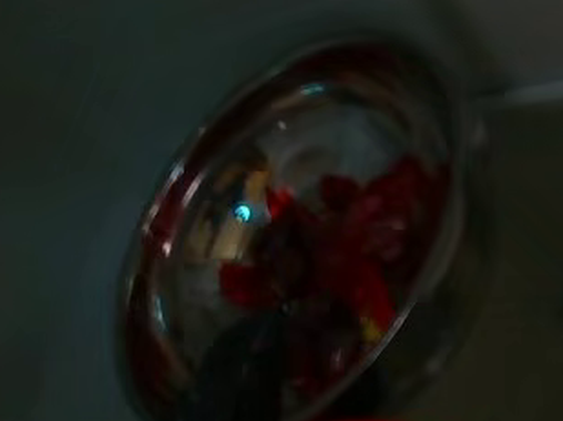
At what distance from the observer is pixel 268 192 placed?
1.241 feet

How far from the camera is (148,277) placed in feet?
1.260

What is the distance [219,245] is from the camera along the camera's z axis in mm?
379

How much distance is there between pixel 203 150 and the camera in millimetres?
401

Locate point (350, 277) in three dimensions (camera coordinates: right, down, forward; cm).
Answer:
(3.0, 3.0, 32.0)

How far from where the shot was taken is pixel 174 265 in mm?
386

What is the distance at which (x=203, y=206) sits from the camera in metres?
0.395

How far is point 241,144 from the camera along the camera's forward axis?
1.297 ft

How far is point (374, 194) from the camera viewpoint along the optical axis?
330 mm

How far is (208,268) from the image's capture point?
0.377m

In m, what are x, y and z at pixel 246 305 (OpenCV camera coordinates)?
(-0.016, 0.045, 0.356)
